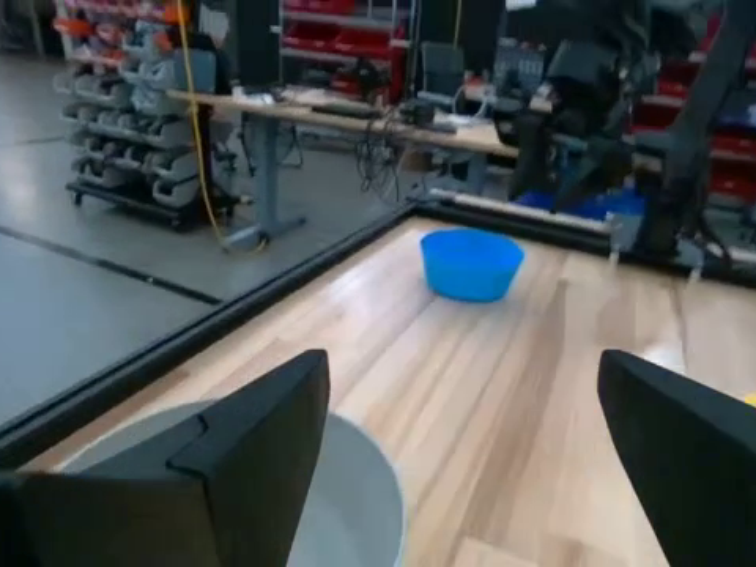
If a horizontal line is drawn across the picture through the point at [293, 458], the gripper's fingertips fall above it.
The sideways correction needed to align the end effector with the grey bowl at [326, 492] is 0.06 m left.
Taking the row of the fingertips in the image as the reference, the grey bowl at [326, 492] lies below it.
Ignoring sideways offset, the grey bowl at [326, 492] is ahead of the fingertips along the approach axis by 0.13 m.
